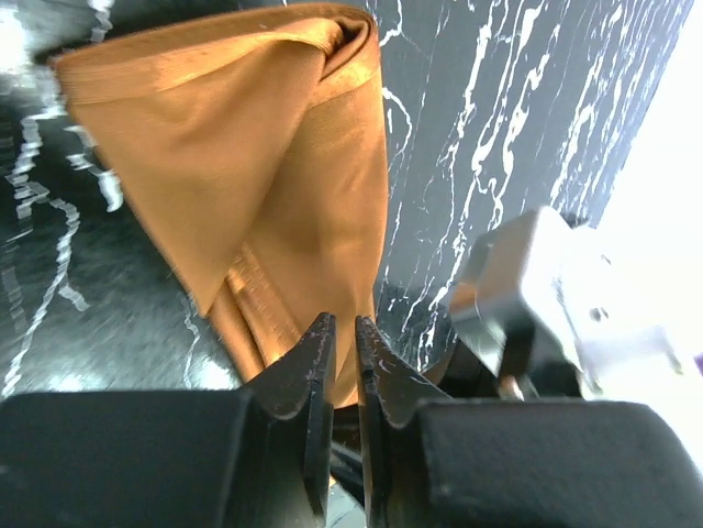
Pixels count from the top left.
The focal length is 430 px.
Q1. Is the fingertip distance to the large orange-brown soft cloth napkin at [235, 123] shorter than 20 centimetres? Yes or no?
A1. Yes

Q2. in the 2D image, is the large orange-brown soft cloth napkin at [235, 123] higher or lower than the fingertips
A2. Higher

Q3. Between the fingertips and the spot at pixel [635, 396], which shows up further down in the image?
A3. The spot at pixel [635, 396]

